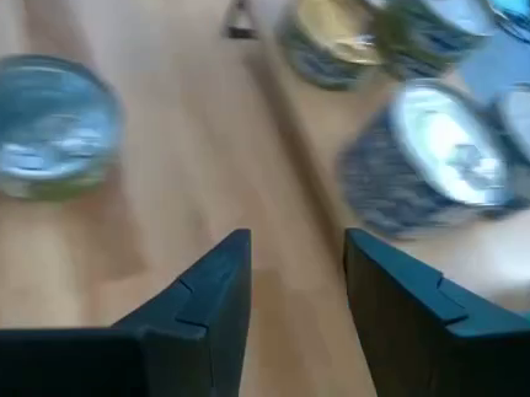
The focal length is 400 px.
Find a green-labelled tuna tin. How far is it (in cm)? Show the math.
Pixel: (38, 112)
Opposite edges: (36, 55), (36, 199)
Span in pixels = 199 - 55 = 144 px
Real span ≈ 8.7 cm
Depth = focal length × real span / span in pixels = 400 × 8.7 / 144 = 24.2 cm
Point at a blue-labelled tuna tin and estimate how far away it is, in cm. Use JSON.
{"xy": [423, 162], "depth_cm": 21.1}
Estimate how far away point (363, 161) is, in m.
0.24
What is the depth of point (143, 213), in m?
0.26
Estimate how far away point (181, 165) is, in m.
0.28
